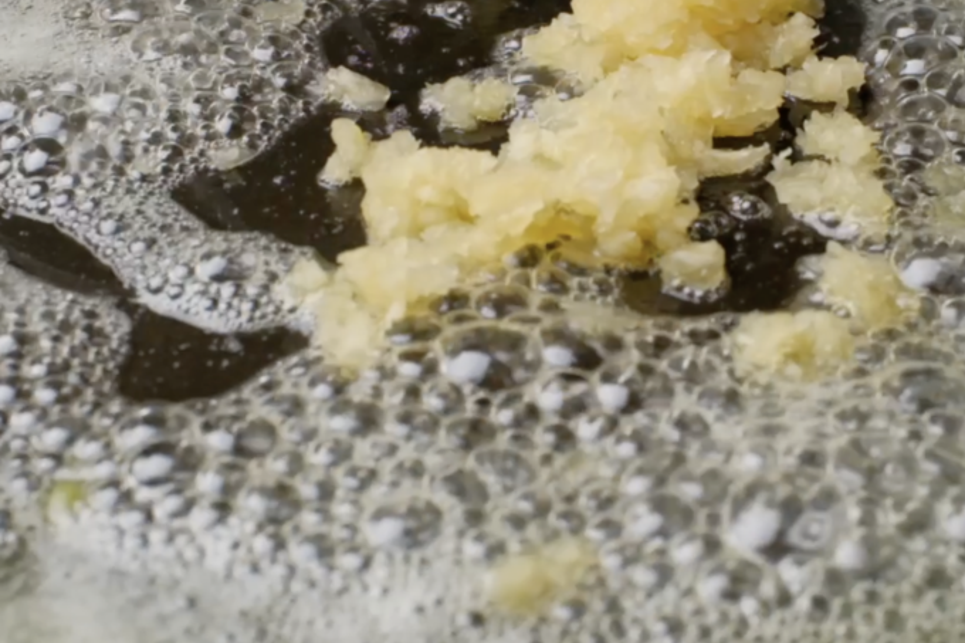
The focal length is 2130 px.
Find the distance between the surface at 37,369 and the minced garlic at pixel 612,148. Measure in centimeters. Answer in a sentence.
distance from the surface at 37,369 to the minced garlic at pixel 612,148 is roughly 5.8 cm
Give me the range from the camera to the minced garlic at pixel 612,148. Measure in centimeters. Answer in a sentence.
The range from the camera to the minced garlic at pixel 612,148 is 20.5 cm.
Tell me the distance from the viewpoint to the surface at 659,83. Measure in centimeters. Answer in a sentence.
The surface at 659,83 sits 21.6 cm from the camera.
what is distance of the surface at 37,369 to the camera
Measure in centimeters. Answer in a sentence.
In camera coordinates, the surface at 37,369 has a depth of 19.9 cm.
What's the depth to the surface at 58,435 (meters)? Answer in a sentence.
The surface at 58,435 has a depth from the camera of 0.193 m.
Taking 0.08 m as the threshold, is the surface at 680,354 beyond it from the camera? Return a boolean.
True
